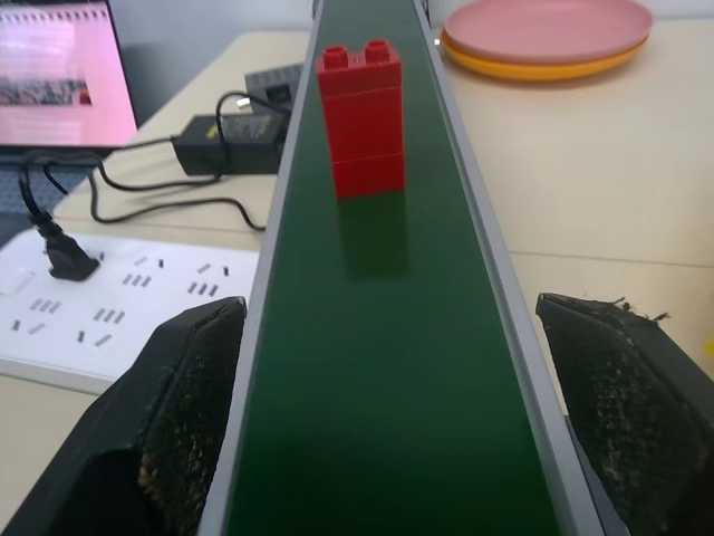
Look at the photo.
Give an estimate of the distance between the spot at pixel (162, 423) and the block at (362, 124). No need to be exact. About 14 cm.
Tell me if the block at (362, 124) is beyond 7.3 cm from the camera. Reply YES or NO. YES.
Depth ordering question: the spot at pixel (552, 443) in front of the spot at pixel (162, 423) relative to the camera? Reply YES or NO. NO.
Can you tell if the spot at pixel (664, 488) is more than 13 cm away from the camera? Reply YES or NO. NO.
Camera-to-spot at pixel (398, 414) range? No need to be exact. About 12 cm.
